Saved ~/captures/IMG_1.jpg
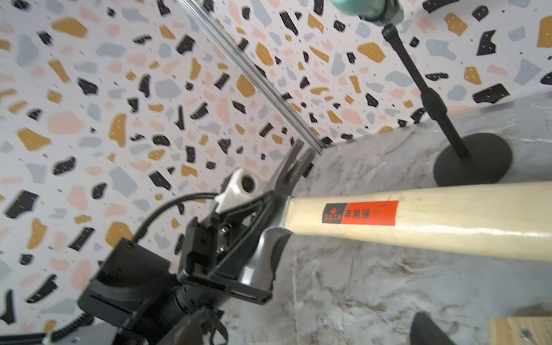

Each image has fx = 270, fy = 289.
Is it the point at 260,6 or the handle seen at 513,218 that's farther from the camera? Probably the point at 260,6.
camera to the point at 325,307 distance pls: I'd estimate 0.471 m.
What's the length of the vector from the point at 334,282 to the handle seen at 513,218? roughly 0.425 m
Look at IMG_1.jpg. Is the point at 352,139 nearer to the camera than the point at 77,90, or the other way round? I'd say the point at 77,90.
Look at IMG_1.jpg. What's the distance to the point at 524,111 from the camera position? Around 0.404 m.
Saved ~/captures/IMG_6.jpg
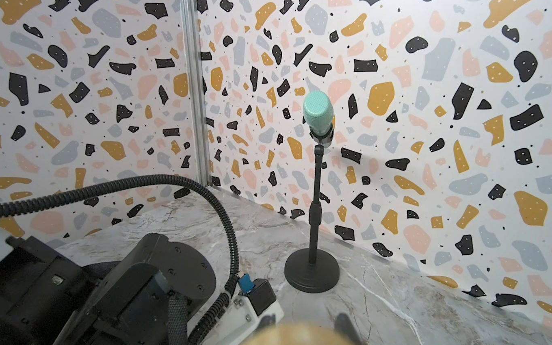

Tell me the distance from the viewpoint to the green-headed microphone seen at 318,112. Roughly 0.376 m.
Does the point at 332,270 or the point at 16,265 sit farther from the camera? The point at 332,270 sits farther back.
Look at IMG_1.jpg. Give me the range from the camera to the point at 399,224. Roughly 0.142 m.
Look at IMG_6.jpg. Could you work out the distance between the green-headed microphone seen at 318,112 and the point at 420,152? That's roughly 0.282 m.
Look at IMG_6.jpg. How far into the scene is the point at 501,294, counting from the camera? 0.486 m or so.
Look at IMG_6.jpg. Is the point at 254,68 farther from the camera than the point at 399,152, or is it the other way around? The farther one is the point at 254,68.
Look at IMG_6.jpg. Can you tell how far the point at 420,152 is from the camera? Looks like 0.527 m.
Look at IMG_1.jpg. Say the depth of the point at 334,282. Roughly 0.490 m from the viewpoint.
